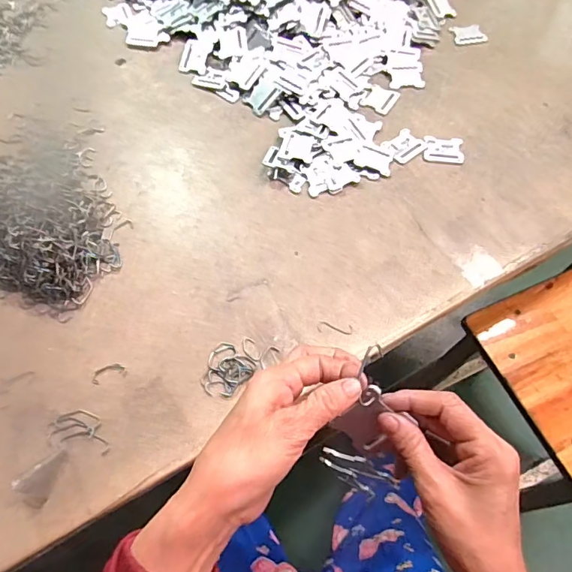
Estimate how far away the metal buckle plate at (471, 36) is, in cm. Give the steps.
Edges: (453, 39), (487, 36)
Actual size: about 5.4 cm
Size in the image = sqrt((487 - 453)^2 + (39 - 36)^2) = 34 px
Focal length: about 450 px
Distance from the camera = focal length * actual size / size in the image = 450 * 5.4 / 34 = 71.5 cm
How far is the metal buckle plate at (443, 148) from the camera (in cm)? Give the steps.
Edges: (422, 153), (464, 156)
Actual size: about 5.6 cm
Size in the image = sqrt((464 - 422)^2 + (156 - 153)^2) = 42 px
Distance from the camera = focal length * actual size / size in the image = 450 * 5.6 / 42 = 60.0 cm
